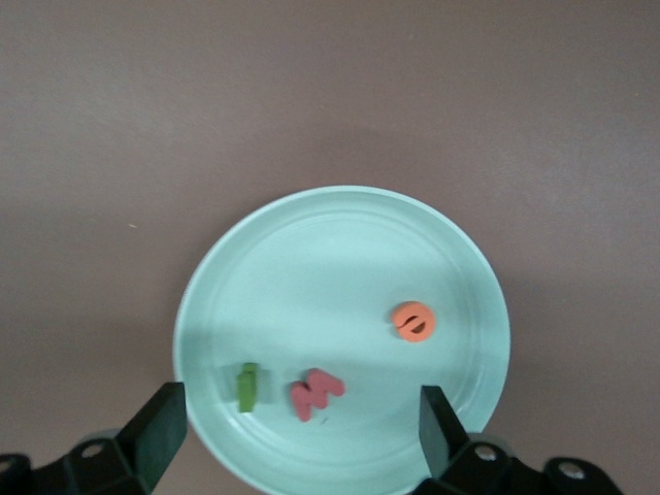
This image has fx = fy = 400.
Identify whether the end effector should move up or down in the wrist image to point at the blue plate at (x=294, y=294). Return JSON.
=> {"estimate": "up"}
How much does the wrist need to advance for the fingertips to be even with the blue plate in cm? A rough figure will do. Return JSON.
=> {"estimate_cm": 9}
